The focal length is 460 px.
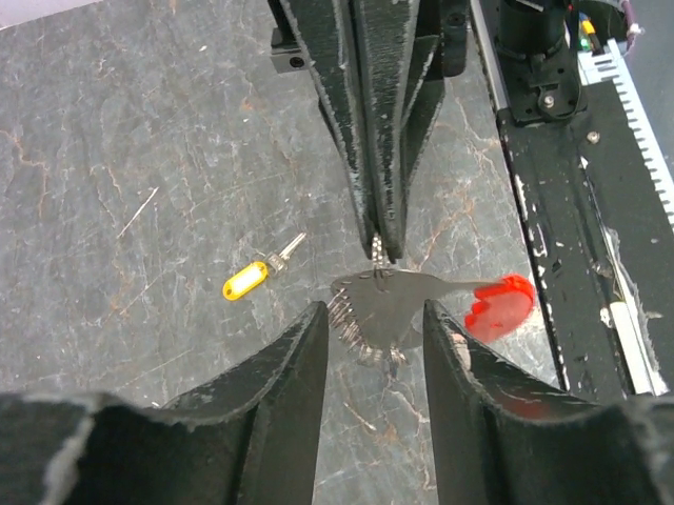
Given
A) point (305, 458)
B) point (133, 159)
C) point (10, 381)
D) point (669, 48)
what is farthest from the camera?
point (133, 159)

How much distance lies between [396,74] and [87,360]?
0.45 m

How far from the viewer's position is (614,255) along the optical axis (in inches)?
13.89

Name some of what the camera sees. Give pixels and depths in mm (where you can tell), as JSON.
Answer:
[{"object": "grey key blade", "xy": [390, 301]}, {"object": "yellow-capped key", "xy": [245, 281], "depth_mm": 438}]

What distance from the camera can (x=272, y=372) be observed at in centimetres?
9.2

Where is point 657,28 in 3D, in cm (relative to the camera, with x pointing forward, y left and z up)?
(42.2, -31.9, 22.4)

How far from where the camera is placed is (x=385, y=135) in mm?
132

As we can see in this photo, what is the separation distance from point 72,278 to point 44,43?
396 millimetres

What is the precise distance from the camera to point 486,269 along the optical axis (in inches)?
15.07

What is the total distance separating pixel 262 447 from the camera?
66mm

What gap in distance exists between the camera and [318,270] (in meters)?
0.43

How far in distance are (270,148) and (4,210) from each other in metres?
0.33

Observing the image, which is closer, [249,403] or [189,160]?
[249,403]

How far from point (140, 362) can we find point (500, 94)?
0.43m

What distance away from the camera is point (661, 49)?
16.22 inches

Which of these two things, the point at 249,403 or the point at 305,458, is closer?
the point at 249,403

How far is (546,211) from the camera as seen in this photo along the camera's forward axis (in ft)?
1.27

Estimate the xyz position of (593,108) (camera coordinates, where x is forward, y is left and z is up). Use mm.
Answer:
(406, -242, 136)
